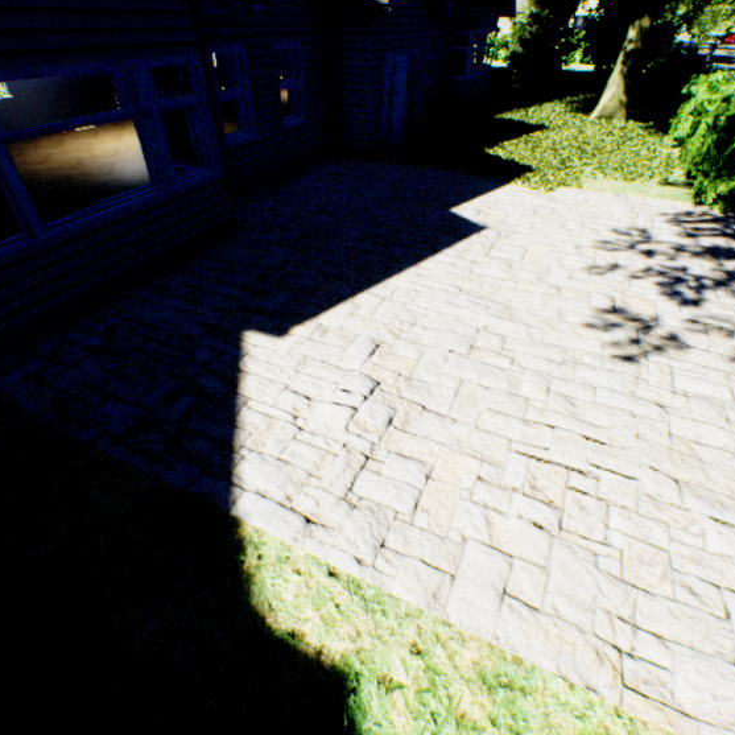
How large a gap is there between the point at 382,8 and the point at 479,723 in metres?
12.1

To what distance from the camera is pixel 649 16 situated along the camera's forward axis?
14.3 meters

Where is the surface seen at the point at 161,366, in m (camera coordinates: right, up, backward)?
(-2.28, 0.02, -4.65)

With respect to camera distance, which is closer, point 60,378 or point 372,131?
point 60,378

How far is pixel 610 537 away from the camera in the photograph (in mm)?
3187

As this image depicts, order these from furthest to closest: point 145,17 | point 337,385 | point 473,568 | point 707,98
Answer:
point 707,98, point 145,17, point 337,385, point 473,568

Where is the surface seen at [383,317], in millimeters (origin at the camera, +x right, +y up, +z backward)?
(203, 651, -5467)

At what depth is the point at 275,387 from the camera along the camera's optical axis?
4.42 meters

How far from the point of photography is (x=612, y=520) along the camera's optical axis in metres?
3.30

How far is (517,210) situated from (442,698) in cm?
839

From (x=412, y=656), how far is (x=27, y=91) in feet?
61.3

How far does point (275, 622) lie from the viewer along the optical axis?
271 centimetres

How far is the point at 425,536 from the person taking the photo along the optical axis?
3.17m

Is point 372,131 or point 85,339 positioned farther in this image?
point 372,131

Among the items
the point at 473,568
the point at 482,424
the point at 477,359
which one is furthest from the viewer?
the point at 477,359

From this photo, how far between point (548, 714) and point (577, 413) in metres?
2.56

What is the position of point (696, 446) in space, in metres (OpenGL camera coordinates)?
(2.99, -0.72, -3.88)

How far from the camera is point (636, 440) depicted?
3928 mm

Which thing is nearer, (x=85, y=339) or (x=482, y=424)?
(x=482, y=424)

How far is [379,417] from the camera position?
4.10 m

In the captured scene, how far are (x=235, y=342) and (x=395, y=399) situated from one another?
2.08 meters

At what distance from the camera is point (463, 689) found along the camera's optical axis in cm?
246

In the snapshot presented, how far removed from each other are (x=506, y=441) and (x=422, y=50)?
1384 cm
